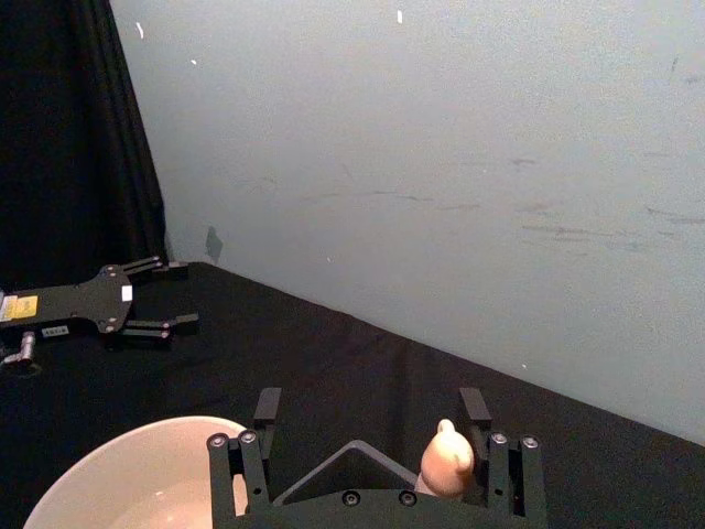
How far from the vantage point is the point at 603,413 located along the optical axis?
38.2 cm

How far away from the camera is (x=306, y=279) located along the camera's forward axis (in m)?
0.67

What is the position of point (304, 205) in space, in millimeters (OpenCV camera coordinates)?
(-65, -85, 622)

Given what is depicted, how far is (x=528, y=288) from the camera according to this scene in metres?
0.42

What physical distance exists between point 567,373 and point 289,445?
0.887 ft

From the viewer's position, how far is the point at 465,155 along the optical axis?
42.5 cm

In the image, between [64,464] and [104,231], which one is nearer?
[64,464]

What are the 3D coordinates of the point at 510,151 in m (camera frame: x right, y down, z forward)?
(0.146, -0.103, 0.392)

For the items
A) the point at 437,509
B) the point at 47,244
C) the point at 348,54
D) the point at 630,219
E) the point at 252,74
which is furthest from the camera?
the point at 47,244

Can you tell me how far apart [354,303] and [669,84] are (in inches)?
16.41

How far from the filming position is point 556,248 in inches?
15.30

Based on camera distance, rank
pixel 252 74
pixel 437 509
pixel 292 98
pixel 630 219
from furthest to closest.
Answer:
pixel 252 74 > pixel 292 98 > pixel 630 219 > pixel 437 509

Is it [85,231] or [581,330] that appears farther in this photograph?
[85,231]

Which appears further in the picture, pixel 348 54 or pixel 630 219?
pixel 348 54

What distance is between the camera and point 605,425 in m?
0.37

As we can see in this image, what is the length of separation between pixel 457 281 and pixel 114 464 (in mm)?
352

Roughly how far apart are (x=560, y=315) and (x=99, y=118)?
3.055 ft

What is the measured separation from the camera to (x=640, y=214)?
1.100 ft

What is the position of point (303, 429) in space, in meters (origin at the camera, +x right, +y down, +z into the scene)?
(-0.042, 0.149, 0.393)

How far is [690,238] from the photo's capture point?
318mm

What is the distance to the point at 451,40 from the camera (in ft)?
1.32

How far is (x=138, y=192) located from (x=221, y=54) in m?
0.42

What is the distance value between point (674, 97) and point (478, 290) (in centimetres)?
23.3
